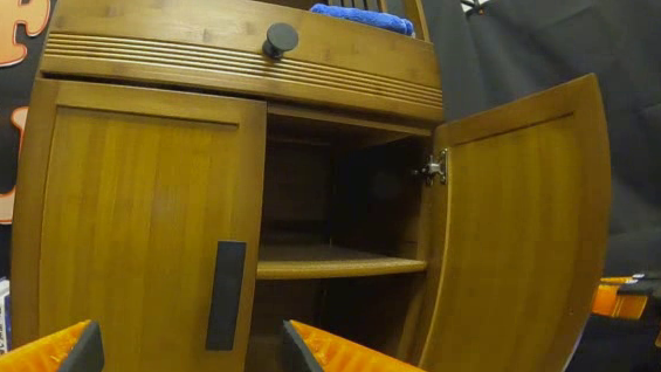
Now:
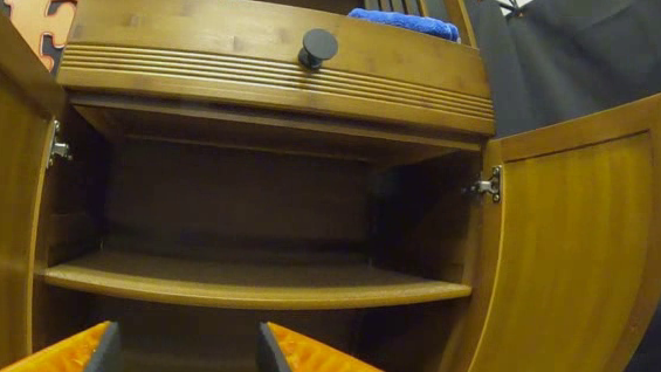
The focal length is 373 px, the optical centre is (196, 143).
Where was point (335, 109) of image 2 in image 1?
[295, 95]
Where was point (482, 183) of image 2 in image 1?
[432, 165]
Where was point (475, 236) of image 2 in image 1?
[427, 215]
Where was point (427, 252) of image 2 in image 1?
[383, 230]
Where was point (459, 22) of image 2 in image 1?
[414, 18]
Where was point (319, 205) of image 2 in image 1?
[281, 187]
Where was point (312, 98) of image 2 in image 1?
[275, 85]
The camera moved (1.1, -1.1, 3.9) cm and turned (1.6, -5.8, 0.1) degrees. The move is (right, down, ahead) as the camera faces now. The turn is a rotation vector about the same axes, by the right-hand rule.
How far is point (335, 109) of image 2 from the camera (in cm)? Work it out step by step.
Same point in image 1: (295, 95)
Lens distortion: too large to triangulate
Depth by eye ≈ 38.0 cm
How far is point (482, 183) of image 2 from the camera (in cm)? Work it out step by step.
Same point in image 1: (432, 165)
Lens distortion: too large to triangulate
Depth by eye ≈ 36.8 cm
